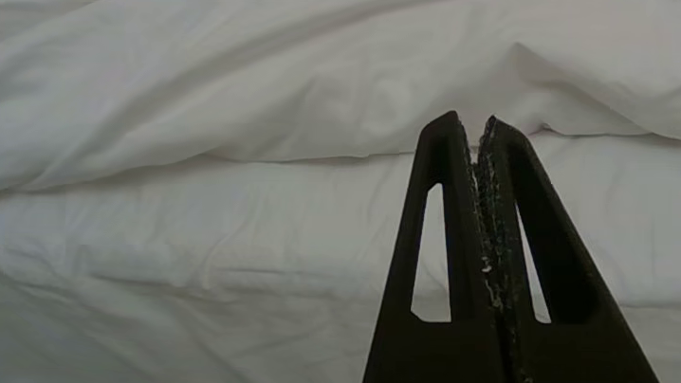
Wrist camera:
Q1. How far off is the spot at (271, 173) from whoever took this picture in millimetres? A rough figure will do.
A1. 443 mm

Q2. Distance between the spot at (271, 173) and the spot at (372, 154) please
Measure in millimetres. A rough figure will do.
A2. 72 mm

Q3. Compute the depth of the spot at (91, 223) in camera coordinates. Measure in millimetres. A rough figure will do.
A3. 455 mm

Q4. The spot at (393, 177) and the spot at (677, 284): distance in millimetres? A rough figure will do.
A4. 195 mm

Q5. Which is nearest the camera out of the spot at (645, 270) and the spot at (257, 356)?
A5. the spot at (645, 270)

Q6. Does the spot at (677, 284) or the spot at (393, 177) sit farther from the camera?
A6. the spot at (393, 177)

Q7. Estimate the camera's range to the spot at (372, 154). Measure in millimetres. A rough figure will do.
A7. 429 mm

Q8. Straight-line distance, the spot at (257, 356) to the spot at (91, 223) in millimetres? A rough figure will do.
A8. 149 mm

